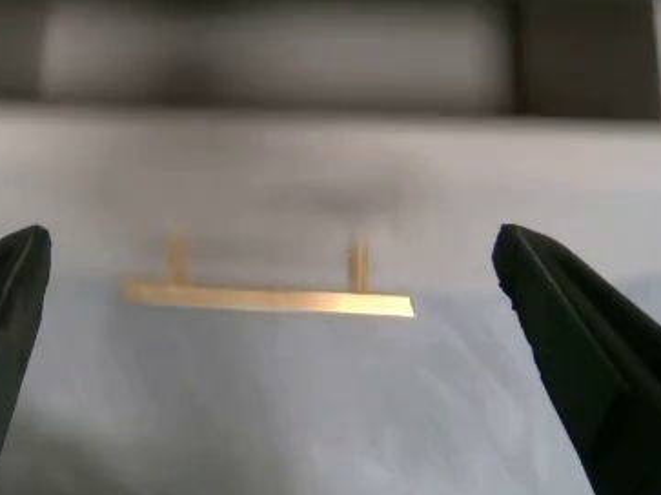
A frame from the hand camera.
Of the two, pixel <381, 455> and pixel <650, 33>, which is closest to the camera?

pixel <650, 33>

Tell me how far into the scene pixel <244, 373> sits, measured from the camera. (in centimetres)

71.6

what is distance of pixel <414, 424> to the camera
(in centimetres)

73.8

